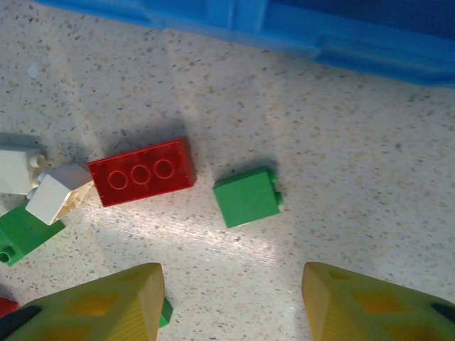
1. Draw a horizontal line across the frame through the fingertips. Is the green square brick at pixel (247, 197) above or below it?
In the frame, the green square brick at pixel (247, 197) is above the fingertips.
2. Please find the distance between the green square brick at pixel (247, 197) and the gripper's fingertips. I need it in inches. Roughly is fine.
Roughly 4 inches.
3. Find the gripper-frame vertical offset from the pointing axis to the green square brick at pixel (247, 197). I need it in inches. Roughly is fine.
It's 1 inch down in the gripper's frame.
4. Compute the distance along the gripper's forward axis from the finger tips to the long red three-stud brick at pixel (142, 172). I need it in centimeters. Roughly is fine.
9 centimeters forward.
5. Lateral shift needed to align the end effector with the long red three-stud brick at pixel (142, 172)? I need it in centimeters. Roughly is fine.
Close to 6 centimeters left.
